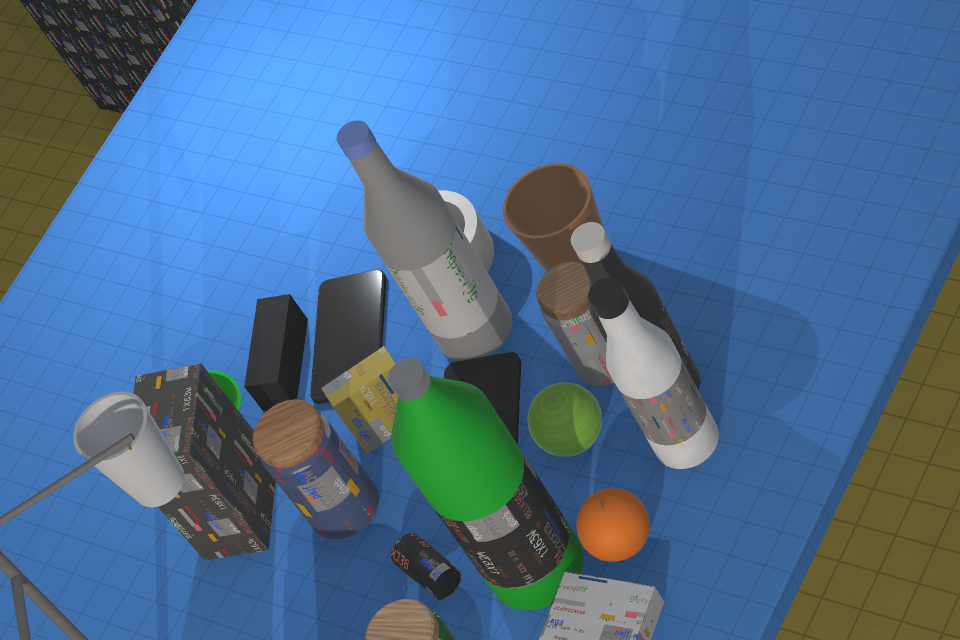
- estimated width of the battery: 3 centimeters.
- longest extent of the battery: 7 centimeters.
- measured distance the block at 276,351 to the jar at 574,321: 34 centimeters.
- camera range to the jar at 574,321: 228 centimeters.
